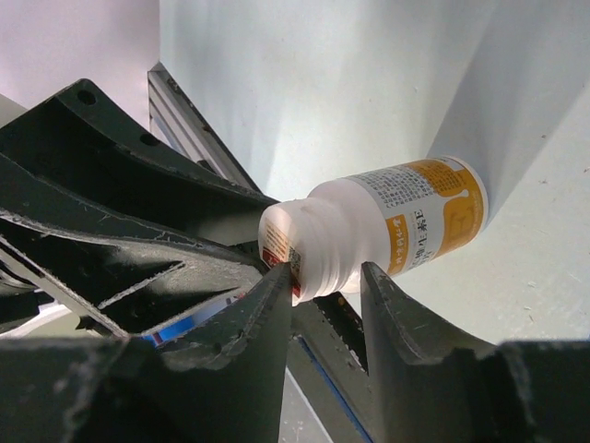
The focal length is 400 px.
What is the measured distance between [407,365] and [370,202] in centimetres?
10.5

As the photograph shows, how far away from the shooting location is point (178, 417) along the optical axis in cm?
4.3

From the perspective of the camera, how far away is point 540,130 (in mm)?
161

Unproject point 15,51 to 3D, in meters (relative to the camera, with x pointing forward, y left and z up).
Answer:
(0.515, 0.343, 0.209)

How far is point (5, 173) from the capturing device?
0.515 ft

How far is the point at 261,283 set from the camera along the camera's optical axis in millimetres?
118

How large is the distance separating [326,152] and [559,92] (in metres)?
0.164

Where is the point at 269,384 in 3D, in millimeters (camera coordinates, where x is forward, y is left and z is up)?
(85, 5, -35)

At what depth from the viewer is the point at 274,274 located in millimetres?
125

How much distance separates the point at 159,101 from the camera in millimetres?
598

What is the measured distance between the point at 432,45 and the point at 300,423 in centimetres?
40.1

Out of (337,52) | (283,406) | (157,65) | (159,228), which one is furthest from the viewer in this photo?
(157,65)

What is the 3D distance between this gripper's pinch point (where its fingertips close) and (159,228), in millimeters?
69

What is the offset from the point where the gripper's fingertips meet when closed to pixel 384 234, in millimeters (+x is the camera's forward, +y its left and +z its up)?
(4, -23, 13)

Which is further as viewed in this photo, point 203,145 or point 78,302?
point 203,145

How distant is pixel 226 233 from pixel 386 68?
0.131 m

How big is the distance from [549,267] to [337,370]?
0.733 ft

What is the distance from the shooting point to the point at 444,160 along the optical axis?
0.192 m

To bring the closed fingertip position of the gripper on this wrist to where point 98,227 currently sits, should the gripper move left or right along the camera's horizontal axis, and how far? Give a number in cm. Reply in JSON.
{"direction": "left", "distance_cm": 8.7}

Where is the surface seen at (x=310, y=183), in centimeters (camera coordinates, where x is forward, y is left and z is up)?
(32.1, -1.3, 3.1)

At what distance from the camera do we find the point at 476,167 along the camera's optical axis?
0.192 meters

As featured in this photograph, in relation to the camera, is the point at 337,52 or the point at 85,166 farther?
the point at 337,52

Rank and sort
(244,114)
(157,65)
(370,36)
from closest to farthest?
(370,36)
(244,114)
(157,65)

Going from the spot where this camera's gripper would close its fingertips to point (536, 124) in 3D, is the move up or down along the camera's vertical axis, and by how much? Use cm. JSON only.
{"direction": "up", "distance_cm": 6.0}

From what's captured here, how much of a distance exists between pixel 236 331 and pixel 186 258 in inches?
3.43

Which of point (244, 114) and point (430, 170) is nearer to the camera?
point (430, 170)

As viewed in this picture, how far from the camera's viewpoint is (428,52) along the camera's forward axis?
19.9 centimetres
